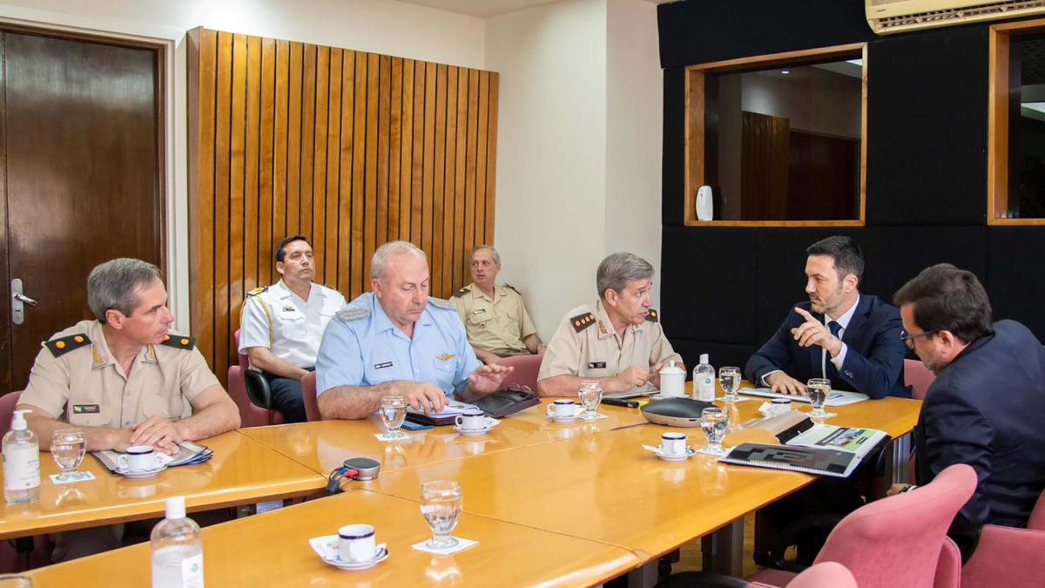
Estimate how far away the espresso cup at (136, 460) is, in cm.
278.7
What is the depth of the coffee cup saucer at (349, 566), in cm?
201.0
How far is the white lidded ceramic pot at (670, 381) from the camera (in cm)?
423.4
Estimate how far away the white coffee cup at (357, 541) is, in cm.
201.4
